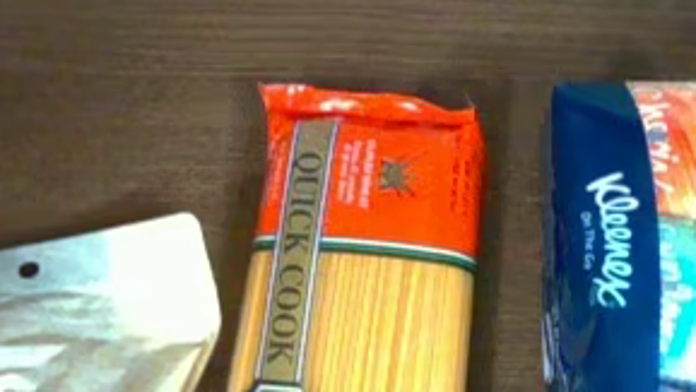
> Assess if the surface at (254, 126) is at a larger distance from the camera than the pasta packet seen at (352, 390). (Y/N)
Y
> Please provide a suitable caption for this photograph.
Three packaged goods are arranged side by side on a wood-grained surface.
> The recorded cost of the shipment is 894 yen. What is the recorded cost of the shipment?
The recorded cost of the shipment is 894 yen.
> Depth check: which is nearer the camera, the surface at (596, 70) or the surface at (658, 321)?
The surface at (658, 321)
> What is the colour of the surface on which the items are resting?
The surface is dark brown.
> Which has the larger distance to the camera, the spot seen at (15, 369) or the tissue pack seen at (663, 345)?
The spot seen at (15, 369)
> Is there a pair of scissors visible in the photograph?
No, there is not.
